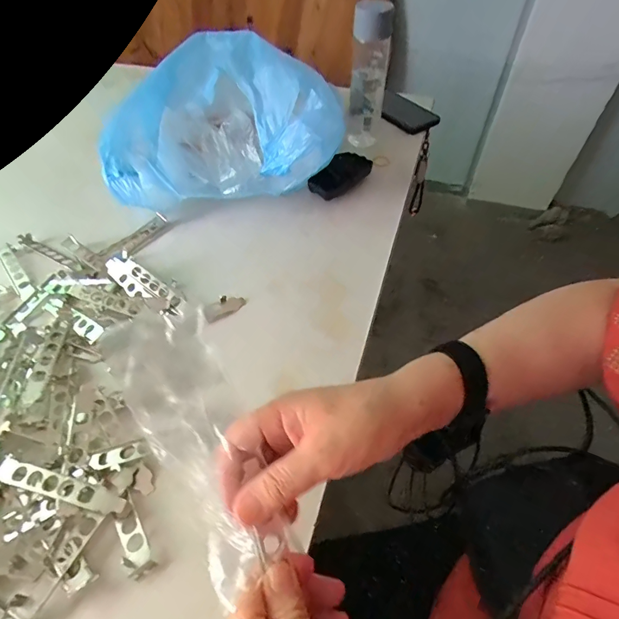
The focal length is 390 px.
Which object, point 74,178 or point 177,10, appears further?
point 177,10

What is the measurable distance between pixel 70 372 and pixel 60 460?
0.10m

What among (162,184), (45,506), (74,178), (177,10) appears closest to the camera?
(45,506)

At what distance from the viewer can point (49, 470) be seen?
0.34m

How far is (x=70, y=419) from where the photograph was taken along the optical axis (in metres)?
0.37

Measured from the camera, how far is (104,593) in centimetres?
30.2

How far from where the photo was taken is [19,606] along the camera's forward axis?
28.3 centimetres

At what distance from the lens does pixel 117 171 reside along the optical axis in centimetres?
52.3

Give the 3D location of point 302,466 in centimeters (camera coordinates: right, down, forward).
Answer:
(-0.4, 9.6, 23.5)

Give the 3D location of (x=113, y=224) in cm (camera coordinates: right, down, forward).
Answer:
(-31.0, -13.4, 60.8)

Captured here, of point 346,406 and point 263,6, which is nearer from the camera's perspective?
point 346,406

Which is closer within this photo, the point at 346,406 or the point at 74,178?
the point at 346,406

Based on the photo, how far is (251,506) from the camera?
23.3 cm

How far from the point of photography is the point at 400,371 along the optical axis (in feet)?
0.93

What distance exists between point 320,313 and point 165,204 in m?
0.28

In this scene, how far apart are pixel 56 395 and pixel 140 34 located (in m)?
1.41

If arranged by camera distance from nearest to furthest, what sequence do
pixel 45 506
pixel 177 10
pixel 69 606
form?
pixel 69 606
pixel 45 506
pixel 177 10

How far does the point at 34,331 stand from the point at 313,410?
14.32 inches

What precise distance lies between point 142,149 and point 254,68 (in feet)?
0.65

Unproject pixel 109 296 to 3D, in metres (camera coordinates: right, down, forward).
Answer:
(-0.237, -0.015, 0.458)

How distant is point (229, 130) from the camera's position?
588mm

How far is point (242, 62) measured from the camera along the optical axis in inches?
21.86
